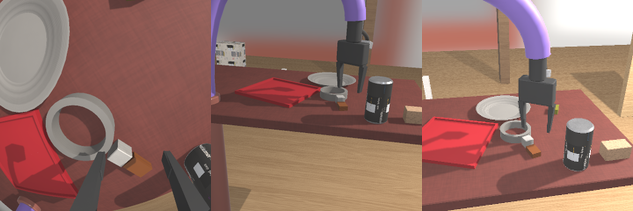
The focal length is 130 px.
(1) Would you say the block near <138, 165> sits under 10 centimetres away from the camera?
Solution: No
(2) Now find how far the block near <138, 165> is from point <195, 105>. Measure in centimetres. Number only.
Solution: 12.6
(3) Find the depth of the plate near <24, 51>. Measure in centimetres. Number only.
Solution: 16.3
(4) Estimate depth: the cube near <119, 153>. Measure in centimetres. Number only.
Solution: 16.9
(5) What is the distance between the cube near <119, 153> and point <31, 51>, measured point to point in centimetres? Number only.
Solution: 19.1
